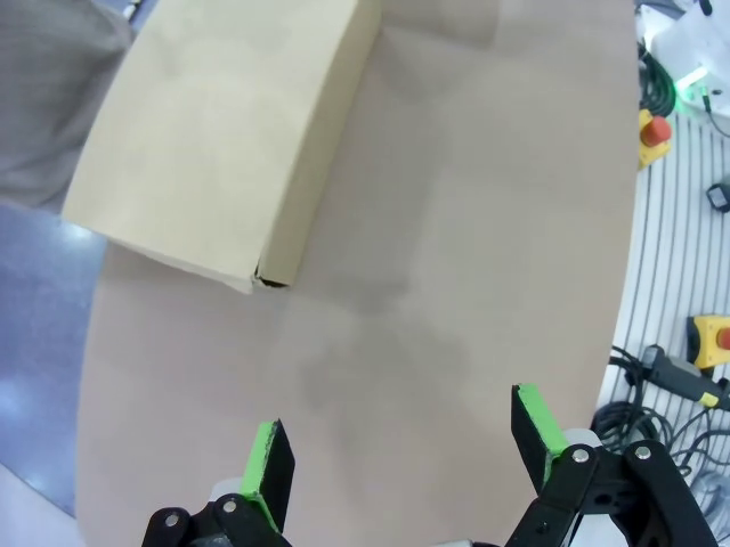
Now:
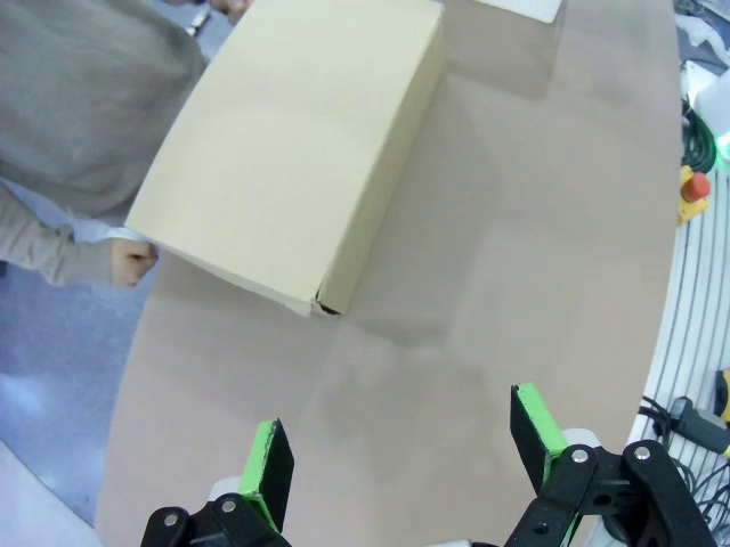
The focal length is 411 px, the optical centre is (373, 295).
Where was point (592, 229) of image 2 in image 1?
[548, 178]
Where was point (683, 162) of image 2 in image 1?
[641, 106]
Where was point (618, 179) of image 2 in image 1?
[573, 125]
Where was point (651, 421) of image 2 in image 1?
[623, 371]
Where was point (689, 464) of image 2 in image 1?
[665, 413]
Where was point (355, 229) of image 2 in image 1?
[293, 197]
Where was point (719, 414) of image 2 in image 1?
[692, 361]
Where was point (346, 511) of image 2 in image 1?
[317, 487]
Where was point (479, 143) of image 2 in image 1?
[423, 95]
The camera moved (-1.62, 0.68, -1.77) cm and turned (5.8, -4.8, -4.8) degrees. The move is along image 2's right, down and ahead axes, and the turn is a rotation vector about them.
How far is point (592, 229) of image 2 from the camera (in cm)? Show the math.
Same point in image 1: (548, 178)
Lens distortion: too large to triangulate
Depth ≈ 42.5 cm
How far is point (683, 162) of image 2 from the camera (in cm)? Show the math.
Same point in image 1: (641, 106)
Lens distortion: too large to triangulate
Depth ≈ 51.9 cm
